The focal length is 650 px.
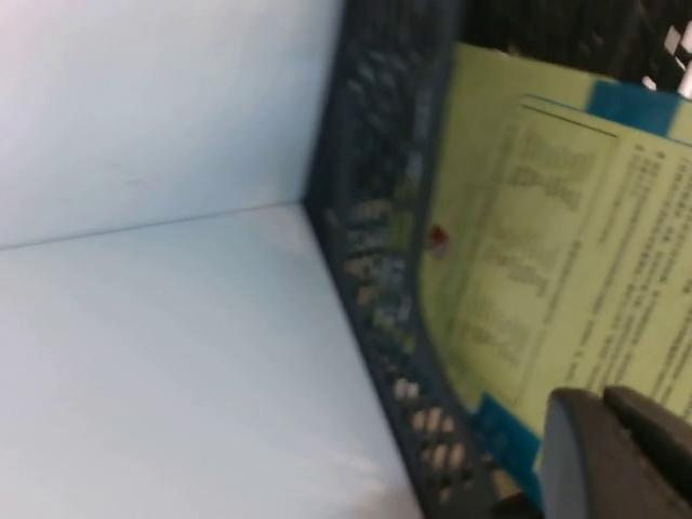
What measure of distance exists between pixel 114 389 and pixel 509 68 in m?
0.305

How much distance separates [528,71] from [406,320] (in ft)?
0.520

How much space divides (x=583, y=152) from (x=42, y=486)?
0.344 m

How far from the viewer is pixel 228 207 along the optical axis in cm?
49.7

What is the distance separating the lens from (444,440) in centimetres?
38.0

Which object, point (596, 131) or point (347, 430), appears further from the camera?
point (347, 430)

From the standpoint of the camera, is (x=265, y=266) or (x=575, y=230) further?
(x=265, y=266)

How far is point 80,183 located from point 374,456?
0.258m

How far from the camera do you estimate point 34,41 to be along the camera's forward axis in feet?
1.037

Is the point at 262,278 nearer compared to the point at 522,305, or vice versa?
the point at 522,305

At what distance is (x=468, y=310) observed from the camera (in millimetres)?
394

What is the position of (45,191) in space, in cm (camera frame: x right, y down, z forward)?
(-18.4, -4.7, 40.9)

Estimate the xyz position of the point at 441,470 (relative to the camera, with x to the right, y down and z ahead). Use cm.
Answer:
(5.9, 11.9, 38.6)

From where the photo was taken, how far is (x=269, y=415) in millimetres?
429

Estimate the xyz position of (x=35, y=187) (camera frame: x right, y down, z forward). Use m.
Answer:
(-0.187, -0.049, 0.402)

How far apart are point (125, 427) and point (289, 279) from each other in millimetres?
155

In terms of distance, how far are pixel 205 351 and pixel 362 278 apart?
118mm

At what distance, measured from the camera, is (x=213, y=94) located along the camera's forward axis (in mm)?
394

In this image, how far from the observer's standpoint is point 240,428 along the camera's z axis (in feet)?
1.377

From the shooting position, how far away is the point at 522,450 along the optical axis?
0.365m

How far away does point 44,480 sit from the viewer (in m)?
0.378
